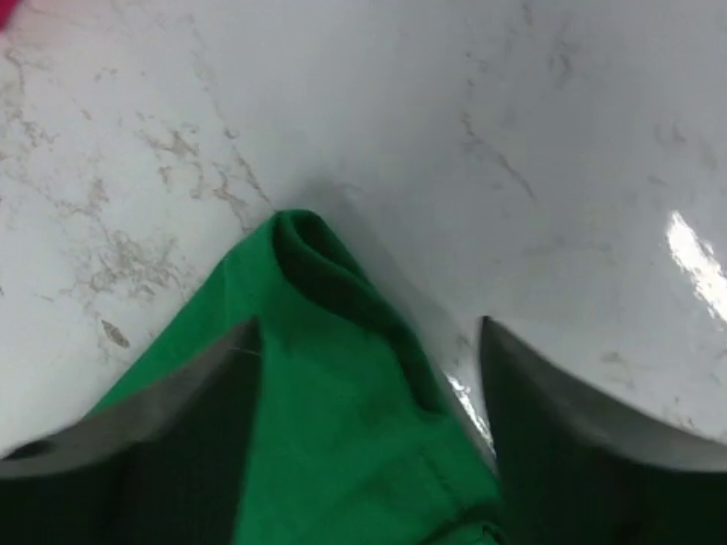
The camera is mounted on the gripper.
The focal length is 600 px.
Estimate the camera's range to the surface at x=456, y=22.
Maybe 5.7 in.
Estimate the camera's range to the surface at x=240, y=210.
Maybe 7.1 in.
Estimate the camera's range to the surface at x=398, y=447.
Maybe 6.8 in.
Estimate the camera's range to the surface at x=222, y=355.
Maybe 4.7 in.
Estimate the camera's range to the surface at x=223, y=3.
Maybe 6.5 in.
Estimate the camera's range to the surface at x=621, y=207.
Maybe 5.6 in.
